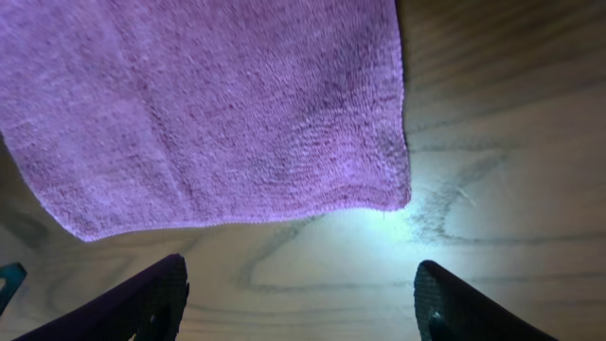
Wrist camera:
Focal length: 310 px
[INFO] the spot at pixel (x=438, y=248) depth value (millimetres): 161
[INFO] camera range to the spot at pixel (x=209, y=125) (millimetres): 178
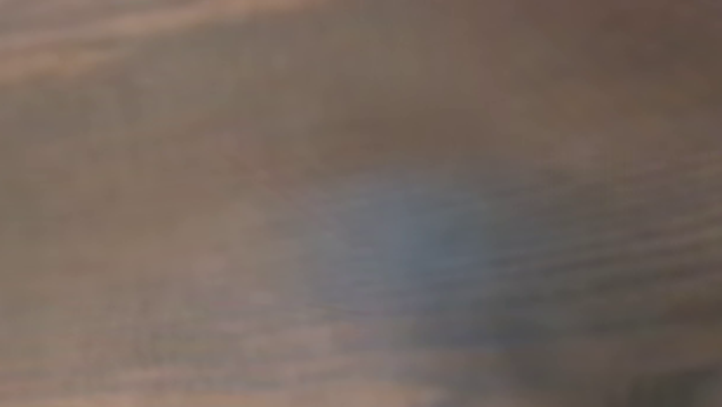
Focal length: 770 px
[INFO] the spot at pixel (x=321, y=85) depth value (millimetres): 328
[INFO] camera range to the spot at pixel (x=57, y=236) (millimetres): 314
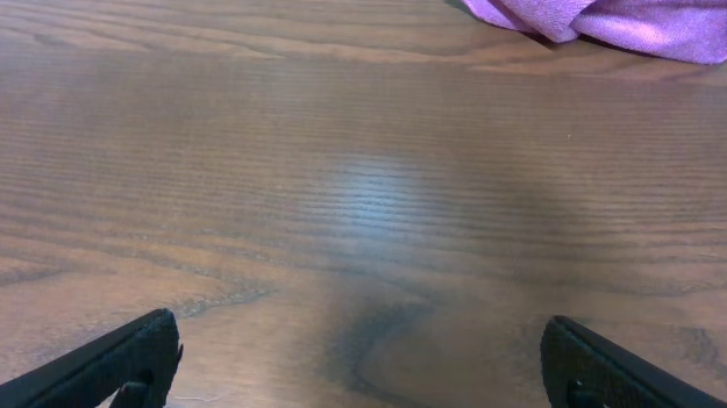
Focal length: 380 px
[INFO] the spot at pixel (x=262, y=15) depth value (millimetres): 314
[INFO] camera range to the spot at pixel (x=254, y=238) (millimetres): 209
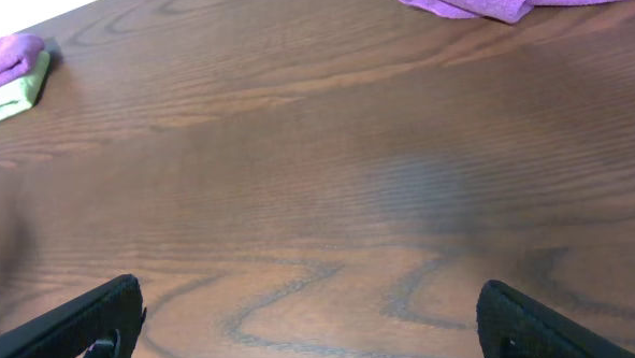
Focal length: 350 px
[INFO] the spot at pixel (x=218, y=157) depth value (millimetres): 374
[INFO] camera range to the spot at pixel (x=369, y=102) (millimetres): 342
